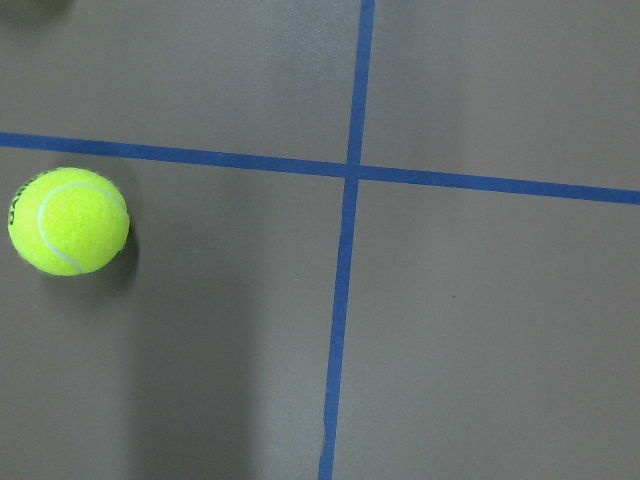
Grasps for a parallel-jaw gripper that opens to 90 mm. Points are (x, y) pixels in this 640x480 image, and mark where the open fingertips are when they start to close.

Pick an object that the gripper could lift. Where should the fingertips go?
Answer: [[71, 291], [80, 151]]

